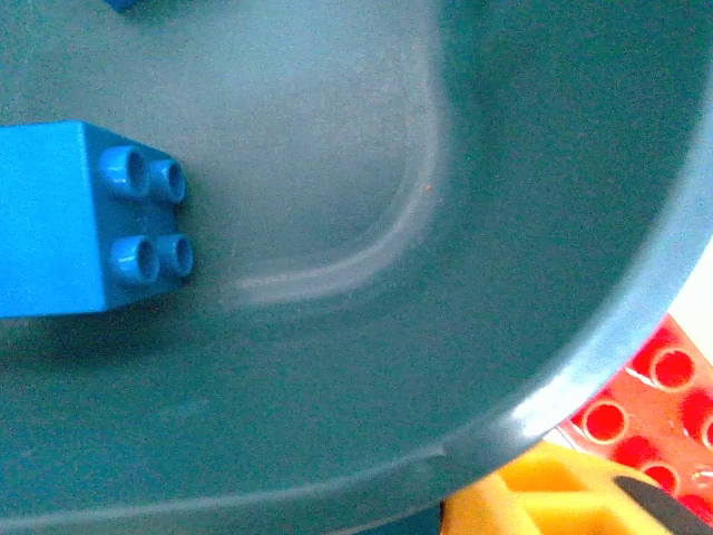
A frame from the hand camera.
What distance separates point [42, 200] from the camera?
Maybe 7.2 centimetres.
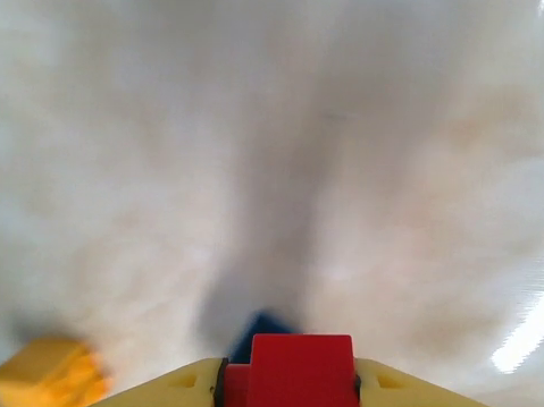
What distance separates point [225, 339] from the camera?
Maybe 18.0 centimetres.
